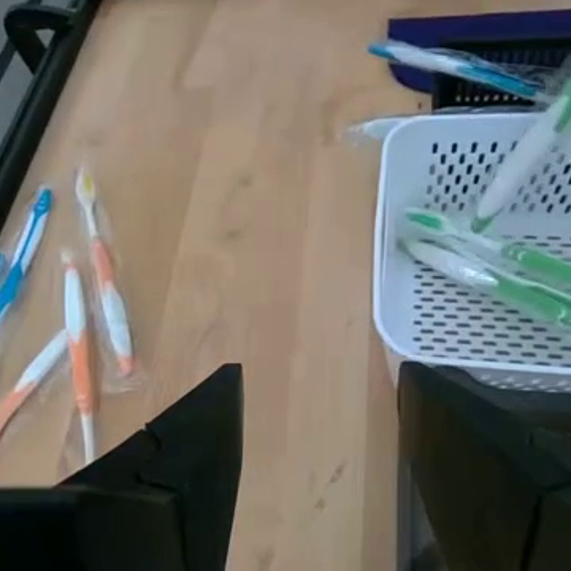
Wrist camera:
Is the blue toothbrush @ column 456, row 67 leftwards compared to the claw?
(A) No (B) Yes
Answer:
A
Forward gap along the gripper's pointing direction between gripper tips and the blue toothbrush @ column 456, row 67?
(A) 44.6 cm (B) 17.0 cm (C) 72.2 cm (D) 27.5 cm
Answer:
D
